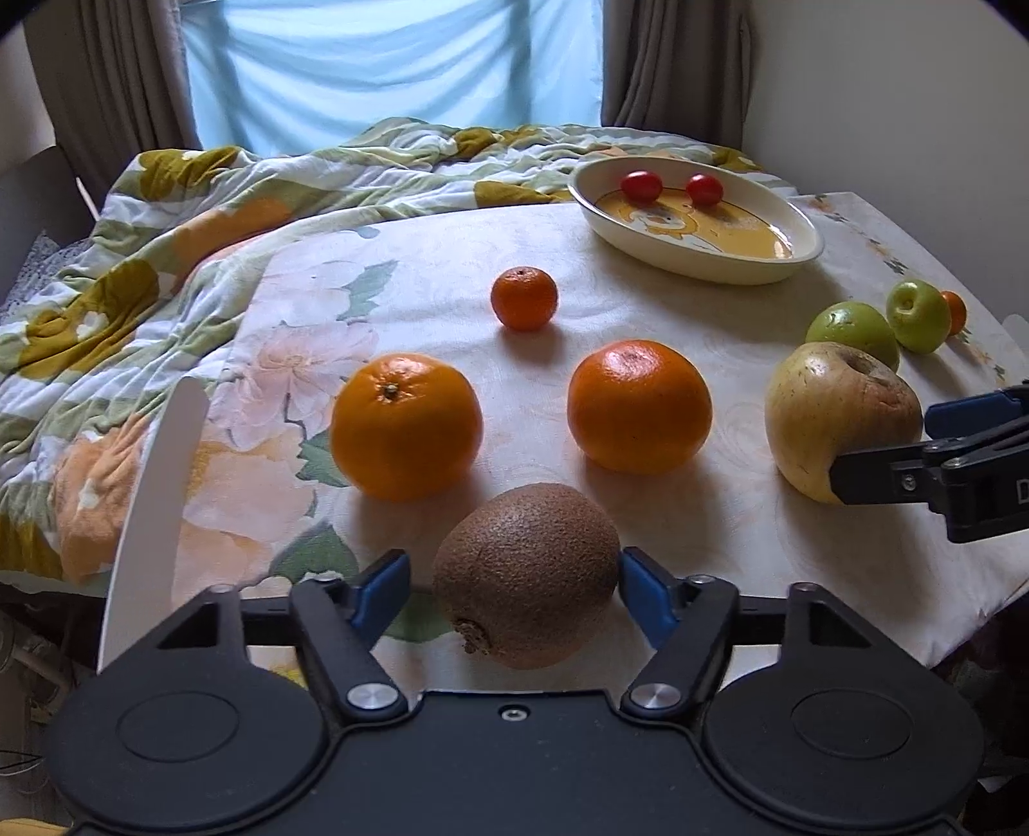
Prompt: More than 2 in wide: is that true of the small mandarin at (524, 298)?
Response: No

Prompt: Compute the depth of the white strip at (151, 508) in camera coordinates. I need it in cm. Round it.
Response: Roughly 15 cm

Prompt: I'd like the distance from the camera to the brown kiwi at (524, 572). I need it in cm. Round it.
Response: Roughly 12 cm

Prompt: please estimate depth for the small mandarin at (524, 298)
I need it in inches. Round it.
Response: Roughly 9 in

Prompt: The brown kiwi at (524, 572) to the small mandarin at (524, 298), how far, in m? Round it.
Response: Roughly 0.16 m

